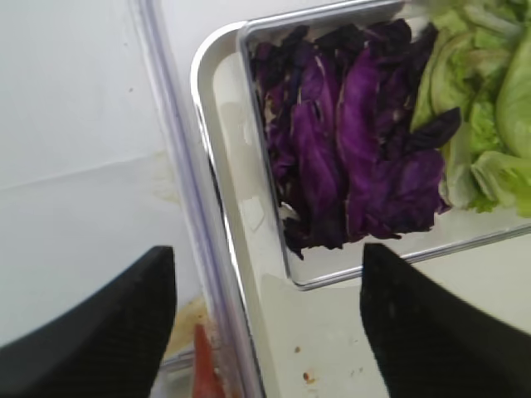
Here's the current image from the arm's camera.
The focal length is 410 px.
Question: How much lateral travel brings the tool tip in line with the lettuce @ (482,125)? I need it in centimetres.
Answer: Right by 12.6 cm

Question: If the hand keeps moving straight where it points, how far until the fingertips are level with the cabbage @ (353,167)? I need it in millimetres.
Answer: 99 mm

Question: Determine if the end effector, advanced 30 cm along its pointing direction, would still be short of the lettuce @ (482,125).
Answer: No

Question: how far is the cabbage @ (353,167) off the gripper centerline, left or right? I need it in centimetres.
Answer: Right by 4.6 cm

